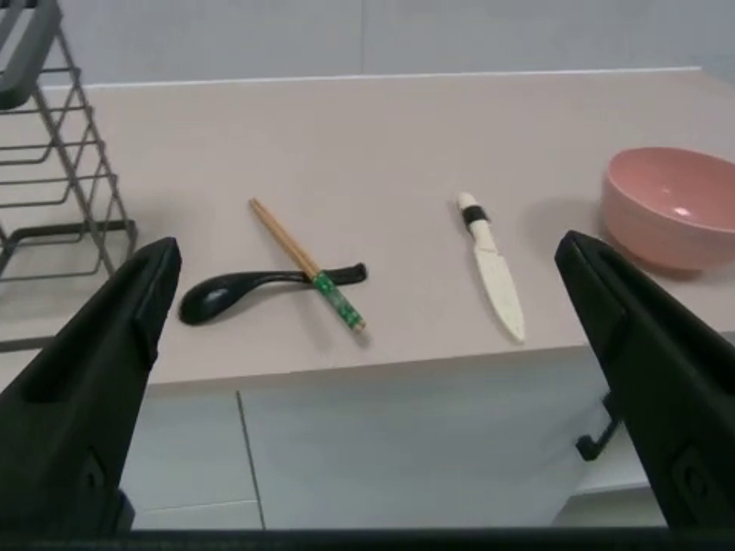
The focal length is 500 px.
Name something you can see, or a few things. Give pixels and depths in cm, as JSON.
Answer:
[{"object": "pink bowl", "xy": [689, 205], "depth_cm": 53.0}, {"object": "white knife", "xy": [489, 264], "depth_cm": 46.8}, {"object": "black spoon", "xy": [216, 296], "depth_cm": 40.1}]

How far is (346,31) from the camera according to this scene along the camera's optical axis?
79.9cm

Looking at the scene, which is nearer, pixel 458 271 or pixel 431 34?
pixel 458 271

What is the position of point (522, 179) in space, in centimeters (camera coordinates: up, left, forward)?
(11.3, -18.3, 60.9)

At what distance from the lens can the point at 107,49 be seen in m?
0.75

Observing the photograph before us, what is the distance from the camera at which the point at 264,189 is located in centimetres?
56.7

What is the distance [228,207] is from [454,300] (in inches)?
10.22

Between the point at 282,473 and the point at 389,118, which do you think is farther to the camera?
the point at 389,118

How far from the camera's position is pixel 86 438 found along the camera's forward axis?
76 millimetres

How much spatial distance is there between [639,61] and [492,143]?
451mm

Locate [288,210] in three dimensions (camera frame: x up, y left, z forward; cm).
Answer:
(6.9, 8.5, 53.4)

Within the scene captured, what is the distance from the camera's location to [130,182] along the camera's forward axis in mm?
563

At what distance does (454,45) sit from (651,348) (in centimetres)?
85.3

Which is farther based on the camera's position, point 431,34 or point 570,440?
point 431,34

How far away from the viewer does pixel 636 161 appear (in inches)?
20.79

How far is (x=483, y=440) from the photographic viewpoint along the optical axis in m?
0.51

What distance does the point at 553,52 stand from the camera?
2.907 ft

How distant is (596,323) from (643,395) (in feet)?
0.07
